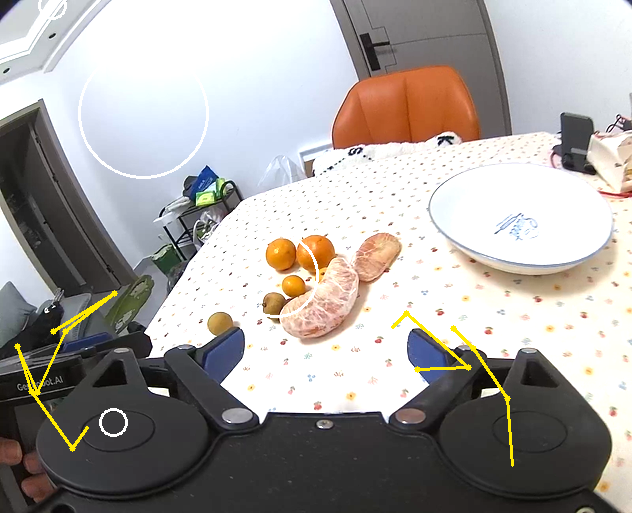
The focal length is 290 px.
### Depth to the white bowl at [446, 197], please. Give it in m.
0.31

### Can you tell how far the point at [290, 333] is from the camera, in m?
0.25

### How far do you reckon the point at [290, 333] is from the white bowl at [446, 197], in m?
0.23

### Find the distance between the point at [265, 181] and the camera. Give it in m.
1.66

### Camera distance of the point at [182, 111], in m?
1.67

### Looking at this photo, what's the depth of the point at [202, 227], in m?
1.86

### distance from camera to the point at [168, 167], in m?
1.93

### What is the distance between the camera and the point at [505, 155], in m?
0.42

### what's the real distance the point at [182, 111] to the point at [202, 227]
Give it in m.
0.84

